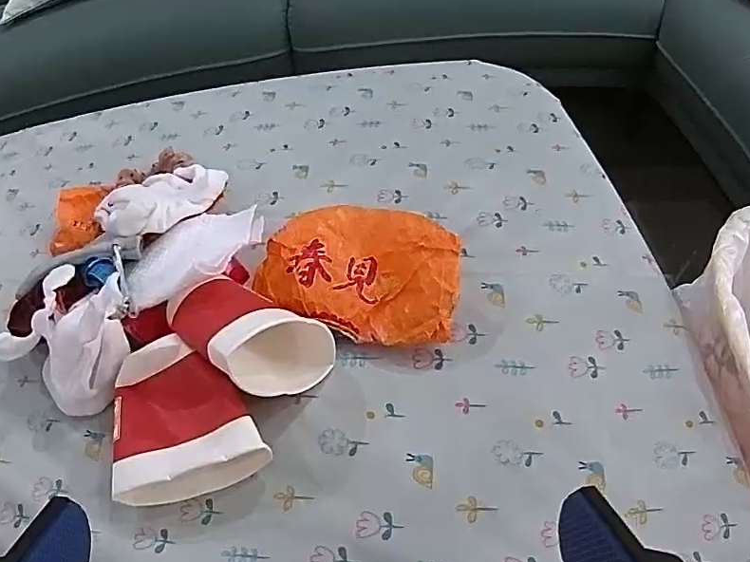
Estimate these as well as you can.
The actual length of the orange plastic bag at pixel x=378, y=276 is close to 13 cm.
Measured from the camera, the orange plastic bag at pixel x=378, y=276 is 37 cm away.
